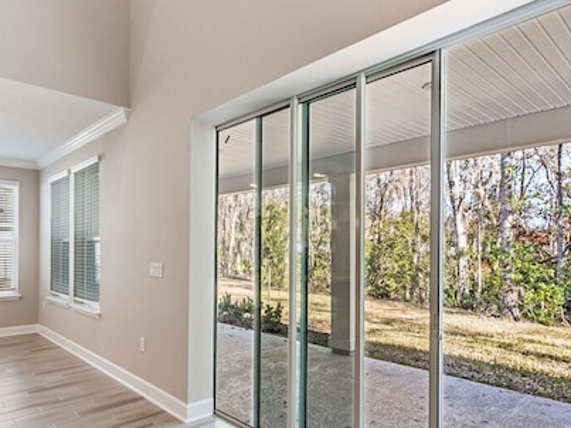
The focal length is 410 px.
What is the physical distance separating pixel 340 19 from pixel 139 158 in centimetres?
229

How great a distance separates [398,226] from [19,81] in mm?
3059

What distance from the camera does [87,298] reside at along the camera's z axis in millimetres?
4557

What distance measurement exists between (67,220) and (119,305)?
190cm

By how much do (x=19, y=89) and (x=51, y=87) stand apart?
257mm

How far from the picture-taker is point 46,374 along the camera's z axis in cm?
381

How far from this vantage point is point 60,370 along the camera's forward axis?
13.0 ft

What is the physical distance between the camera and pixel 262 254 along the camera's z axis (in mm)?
2948

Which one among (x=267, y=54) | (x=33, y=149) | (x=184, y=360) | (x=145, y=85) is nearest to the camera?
(x=267, y=54)

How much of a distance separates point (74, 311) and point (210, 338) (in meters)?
2.48

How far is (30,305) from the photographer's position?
18.6 ft

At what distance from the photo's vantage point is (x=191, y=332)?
119 inches

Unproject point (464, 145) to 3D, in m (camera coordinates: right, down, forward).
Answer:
(0.84, -0.32, 2.07)

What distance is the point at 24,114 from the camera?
381 cm

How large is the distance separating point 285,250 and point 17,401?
2.62m

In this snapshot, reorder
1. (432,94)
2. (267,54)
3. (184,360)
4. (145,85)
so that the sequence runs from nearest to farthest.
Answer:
1. (432,94)
2. (267,54)
3. (184,360)
4. (145,85)

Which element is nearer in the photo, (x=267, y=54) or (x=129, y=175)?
(x=267, y=54)

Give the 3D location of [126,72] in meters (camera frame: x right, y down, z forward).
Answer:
(-1.49, -1.30, 3.80)

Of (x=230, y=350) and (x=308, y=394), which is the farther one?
(x=230, y=350)

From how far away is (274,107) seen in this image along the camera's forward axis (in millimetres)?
2877

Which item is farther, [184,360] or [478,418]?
[184,360]

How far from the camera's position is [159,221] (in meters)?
3.37

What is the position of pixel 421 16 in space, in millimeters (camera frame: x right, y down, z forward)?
(561, -822, 1851)
